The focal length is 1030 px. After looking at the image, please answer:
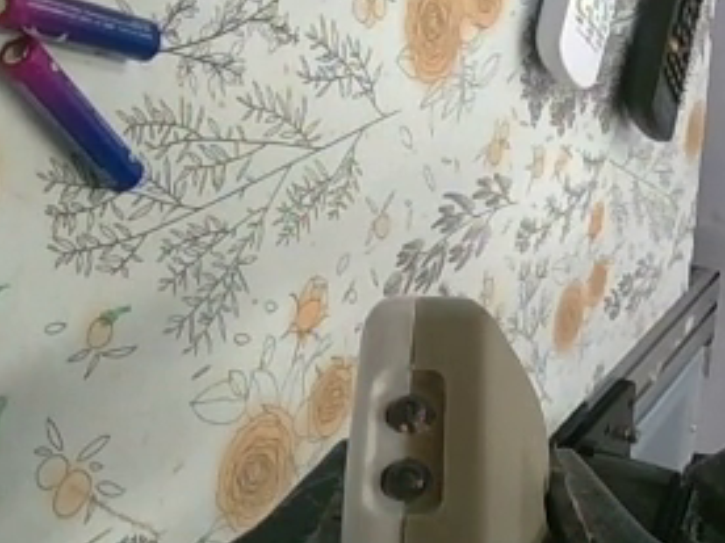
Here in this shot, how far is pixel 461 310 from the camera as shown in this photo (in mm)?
115

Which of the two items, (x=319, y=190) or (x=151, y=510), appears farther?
(x=319, y=190)

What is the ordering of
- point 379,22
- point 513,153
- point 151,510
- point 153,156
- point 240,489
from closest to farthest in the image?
1. point 153,156
2. point 151,510
3. point 240,489
4. point 379,22
5. point 513,153

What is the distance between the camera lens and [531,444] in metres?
0.113

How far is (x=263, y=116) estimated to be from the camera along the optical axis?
0.309m

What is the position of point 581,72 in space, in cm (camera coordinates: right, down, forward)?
(9.7, -8.7, 45.0)

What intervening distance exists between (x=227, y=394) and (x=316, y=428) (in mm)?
54

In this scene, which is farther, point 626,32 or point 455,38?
point 626,32

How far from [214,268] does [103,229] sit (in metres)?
0.044

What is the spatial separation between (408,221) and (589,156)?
0.589 ft

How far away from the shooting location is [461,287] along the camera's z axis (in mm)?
433

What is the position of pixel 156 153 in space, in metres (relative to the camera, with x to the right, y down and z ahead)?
(-0.052, -0.030, 0.275)

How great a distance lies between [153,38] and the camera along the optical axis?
0.254 m

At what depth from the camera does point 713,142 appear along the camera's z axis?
756 mm

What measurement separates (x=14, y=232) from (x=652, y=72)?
38.5 cm

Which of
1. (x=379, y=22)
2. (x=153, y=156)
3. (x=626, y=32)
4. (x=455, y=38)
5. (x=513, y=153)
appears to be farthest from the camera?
(x=626, y=32)

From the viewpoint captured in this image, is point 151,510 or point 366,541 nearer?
point 366,541

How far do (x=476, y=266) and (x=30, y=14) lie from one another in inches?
9.96

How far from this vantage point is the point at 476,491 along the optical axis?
3.99 inches

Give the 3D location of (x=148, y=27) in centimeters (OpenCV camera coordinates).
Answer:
(-5.0, -5.7, 25.3)

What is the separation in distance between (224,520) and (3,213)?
129 mm

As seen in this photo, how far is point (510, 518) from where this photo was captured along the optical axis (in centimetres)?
10.2

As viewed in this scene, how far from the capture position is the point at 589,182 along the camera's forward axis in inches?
21.17
